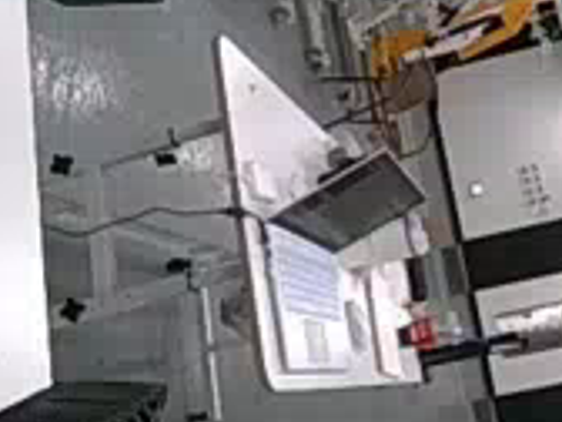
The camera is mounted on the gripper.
Q1. Which sits in front relative to the camera, pixel (102, 370) or pixel (326, 266)?
A1. Pixel (326, 266).

Q2. Which sits in front relative to the camera, pixel (496, 122) or pixel (125, 61)?
A2. Pixel (125, 61).

Q3. Which sits in front relative to the camera, pixel (476, 229) or pixel (352, 272)?
A3. Pixel (352, 272).

Q4. please estimate depth for pixel (292, 286)
(Unit: m) No need to be exact.
A4. 1.2m.

